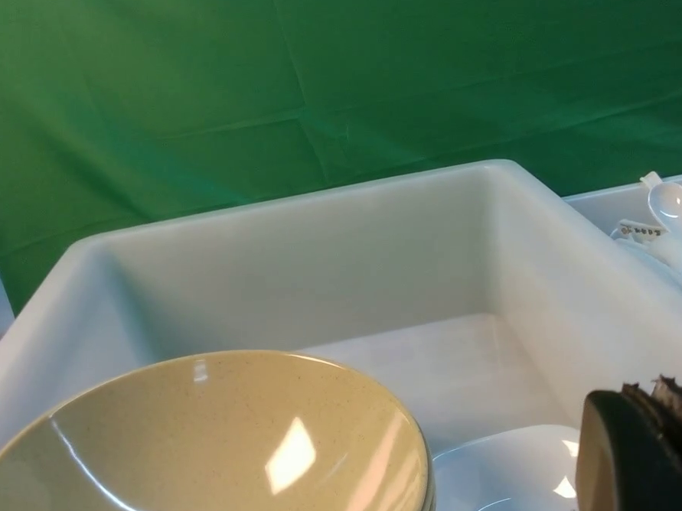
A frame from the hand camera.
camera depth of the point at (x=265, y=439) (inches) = 17
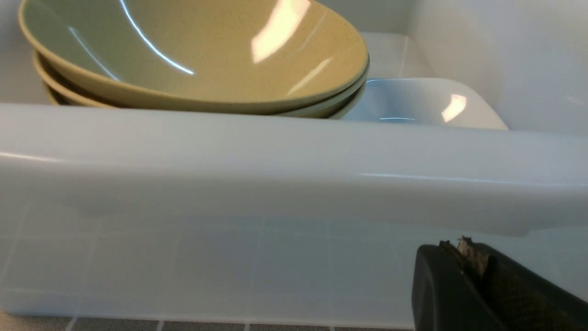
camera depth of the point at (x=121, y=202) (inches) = 6
